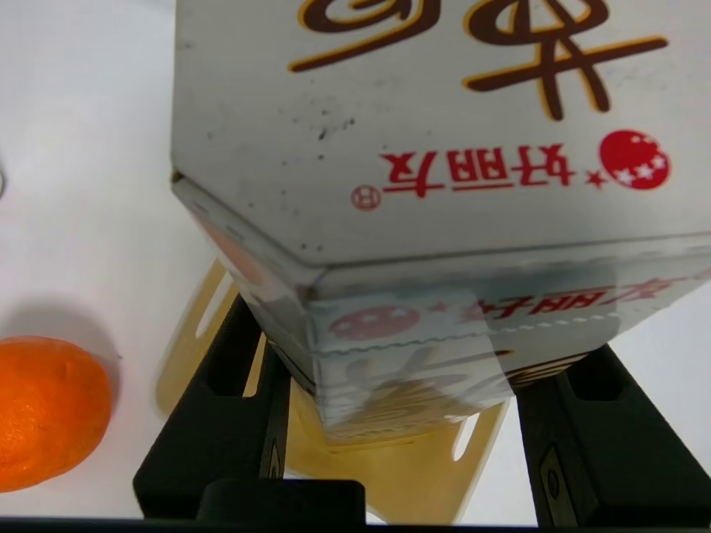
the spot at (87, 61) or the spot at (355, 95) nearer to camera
That would be the spot at (355, 95).

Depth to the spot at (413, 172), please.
Approximately 4.9 centimetres.

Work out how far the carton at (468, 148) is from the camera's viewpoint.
Close to 5.1 centimetres.

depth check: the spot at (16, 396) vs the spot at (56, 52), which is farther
The spot at (56, 52) is further away.

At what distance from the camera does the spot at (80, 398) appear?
Around 22.6 centimetres.

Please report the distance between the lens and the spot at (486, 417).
Roughly 29.3 centimetres.

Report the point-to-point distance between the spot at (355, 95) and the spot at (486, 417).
The distance is about 27.6 centimetres.

